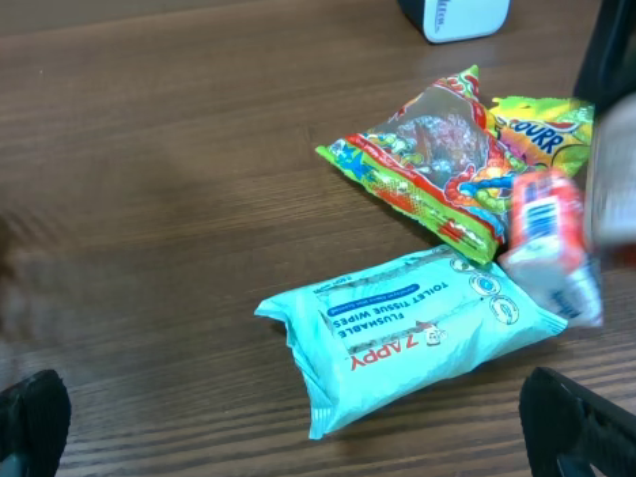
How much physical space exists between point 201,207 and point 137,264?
61 mm

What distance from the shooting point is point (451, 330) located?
20.6 cm

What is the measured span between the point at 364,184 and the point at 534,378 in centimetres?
21.8

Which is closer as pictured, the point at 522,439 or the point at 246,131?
the point at 522,439

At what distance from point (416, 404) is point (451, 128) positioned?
0.17 metres

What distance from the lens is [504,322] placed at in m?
0.21

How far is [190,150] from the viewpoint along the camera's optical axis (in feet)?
1.17

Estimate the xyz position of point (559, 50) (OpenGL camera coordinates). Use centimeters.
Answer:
(23.2, 18.1, -43.3)

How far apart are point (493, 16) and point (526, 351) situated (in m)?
0.35

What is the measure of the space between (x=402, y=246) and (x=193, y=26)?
39.0 cm

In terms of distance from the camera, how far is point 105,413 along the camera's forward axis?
0.719 ft

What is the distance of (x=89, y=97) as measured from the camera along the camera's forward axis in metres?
0.42

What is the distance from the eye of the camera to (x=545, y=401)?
0.09m

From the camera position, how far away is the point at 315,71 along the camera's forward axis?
0.43 m

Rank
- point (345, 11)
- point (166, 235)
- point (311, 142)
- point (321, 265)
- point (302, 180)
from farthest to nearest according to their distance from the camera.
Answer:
point (345, 11) > point (311, 142) > point (302, 180) > point (166, 235) > point (321, 265)

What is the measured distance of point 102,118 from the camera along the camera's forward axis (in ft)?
1.28

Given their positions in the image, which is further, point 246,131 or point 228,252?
point 246,131

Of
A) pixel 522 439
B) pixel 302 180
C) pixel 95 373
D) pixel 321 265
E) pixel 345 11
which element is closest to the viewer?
pixel 522 439

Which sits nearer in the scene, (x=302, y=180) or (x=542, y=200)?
(x=542, y=200)

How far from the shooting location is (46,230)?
0.30m

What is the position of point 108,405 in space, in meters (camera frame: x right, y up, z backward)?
(-0.109, -0.086, -0.222)

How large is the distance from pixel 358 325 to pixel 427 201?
0.10 m

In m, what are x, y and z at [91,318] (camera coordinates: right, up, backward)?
(-0.135, -0.048, -0.256)
